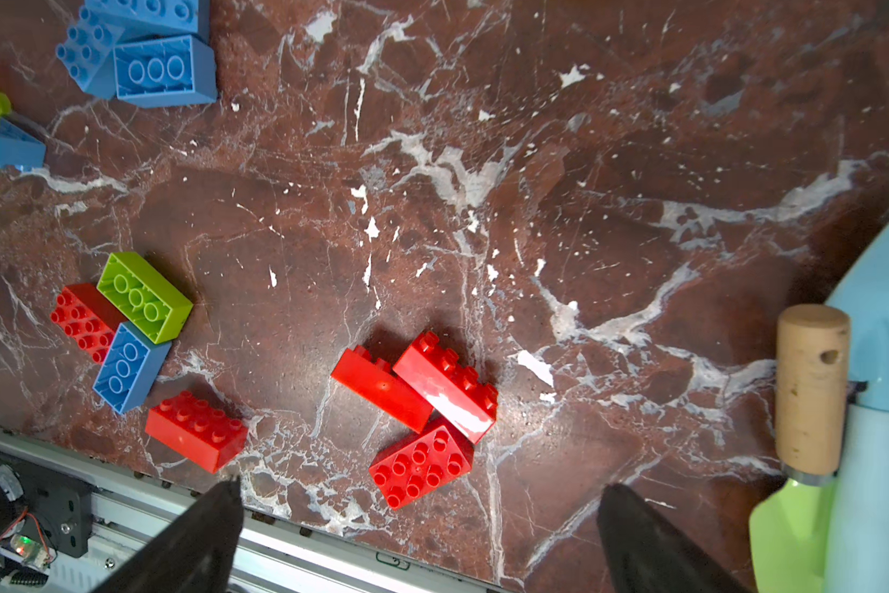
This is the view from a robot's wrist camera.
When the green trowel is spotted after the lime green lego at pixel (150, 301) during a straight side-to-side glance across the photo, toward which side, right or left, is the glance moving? Right.
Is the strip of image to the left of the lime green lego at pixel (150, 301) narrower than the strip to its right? Yes.
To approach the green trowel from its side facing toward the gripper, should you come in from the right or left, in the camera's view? Left.
